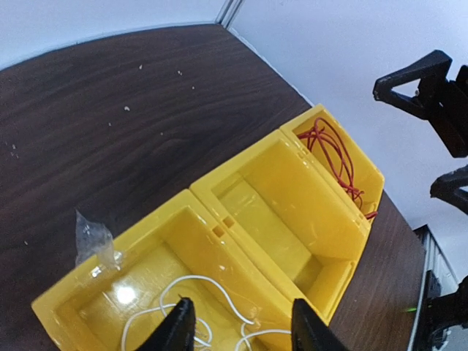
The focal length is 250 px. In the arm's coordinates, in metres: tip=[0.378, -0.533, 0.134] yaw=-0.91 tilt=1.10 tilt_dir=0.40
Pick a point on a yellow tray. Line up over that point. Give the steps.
Yellow tray: at (281, 212)
Where the gripper would land: (177, 319)
Gap right in the image ≈ 0.102 m
Gap up in the image ≈ 0.122 m
Image right, in the arm's axes = (cos(yaw), sin(yaw)) = (cos(-0.91), sin(-0.91)) = (0.614, -0.790)
Image up, in the arm's axes = (-sin(yaw), cos(yaw)) = (0.790, 0.614)
Move = gap right * image right + gap up * image up = 0.102 * (0.614, -0.790) + 0.122 * (0.790, 0.614) = (0.159, -0.006) m
Goal = tip + move = (0.378, -0.533) + (0.159, -0.006) = (0.537, -0.539) m
Distance to move = sqrt(0.159^2 + (-0.006)^2) = 0.159 m
Already lined up (within 0.02 m)? 0.159 >= 0.02, so no
